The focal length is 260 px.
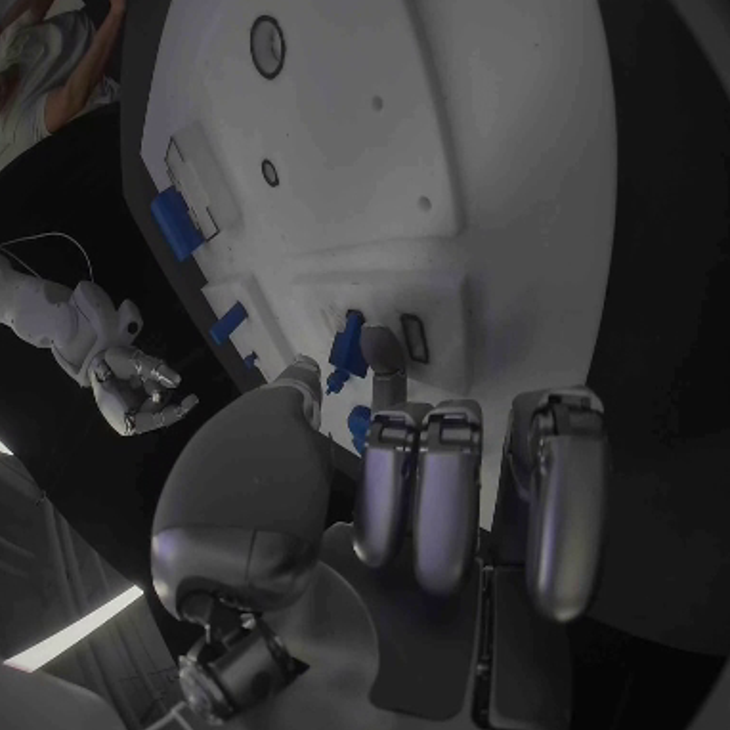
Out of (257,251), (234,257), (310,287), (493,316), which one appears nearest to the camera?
(493,316)

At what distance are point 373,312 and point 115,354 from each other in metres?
0.327

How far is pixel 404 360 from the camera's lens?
0.137m

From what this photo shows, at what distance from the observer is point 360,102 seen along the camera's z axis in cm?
7.0

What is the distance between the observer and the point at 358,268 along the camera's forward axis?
0.432 feet

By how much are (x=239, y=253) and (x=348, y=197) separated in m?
0.146

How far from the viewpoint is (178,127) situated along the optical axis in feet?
0.458

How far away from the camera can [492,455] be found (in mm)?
151

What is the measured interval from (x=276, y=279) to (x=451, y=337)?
5.56 inches

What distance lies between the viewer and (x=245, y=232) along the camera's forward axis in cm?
17.6

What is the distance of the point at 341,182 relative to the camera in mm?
95

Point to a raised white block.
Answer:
(427,279)

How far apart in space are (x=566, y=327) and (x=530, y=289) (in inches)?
0.73

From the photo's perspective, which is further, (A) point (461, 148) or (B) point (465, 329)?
(B) point (465, 329)

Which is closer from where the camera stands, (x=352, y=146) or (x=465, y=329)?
(x=352, y=146)

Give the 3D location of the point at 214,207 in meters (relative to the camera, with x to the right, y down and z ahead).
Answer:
(-0.103, -0.090, 0.150)

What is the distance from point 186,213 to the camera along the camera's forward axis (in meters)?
0.200

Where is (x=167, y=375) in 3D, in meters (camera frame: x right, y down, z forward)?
(-0.244, 0.008, 0.263)
